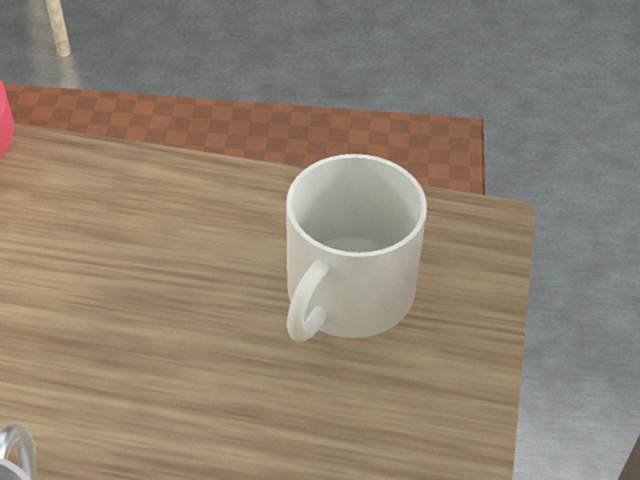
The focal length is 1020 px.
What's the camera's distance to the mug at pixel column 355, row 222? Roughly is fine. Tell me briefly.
It's about 0.69m away.
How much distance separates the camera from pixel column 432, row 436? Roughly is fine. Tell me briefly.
Pixel column 432, row 436 sits about 0.61m away.
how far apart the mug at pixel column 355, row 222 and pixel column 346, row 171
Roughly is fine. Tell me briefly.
0.05m or so.
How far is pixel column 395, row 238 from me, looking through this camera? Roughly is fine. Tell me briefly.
I'd say 0.68m.
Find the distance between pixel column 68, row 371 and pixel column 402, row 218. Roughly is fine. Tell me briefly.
I'd say 0.23m.
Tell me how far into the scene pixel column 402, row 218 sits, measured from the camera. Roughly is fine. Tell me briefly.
The camera is 0.66m from pixel column 402, row 218.
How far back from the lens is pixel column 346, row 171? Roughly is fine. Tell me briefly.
Its depth is about 0.65m.
